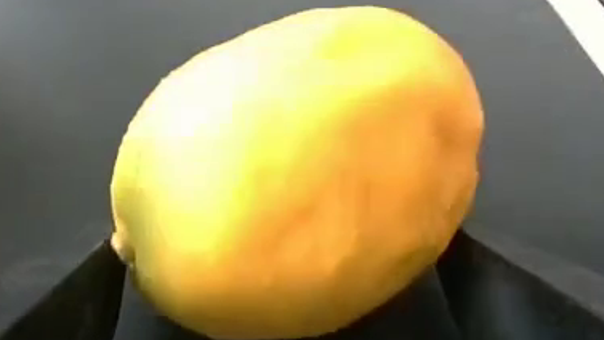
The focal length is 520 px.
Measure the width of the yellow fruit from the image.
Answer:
6.8 cm
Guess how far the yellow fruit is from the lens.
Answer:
7.7 cm
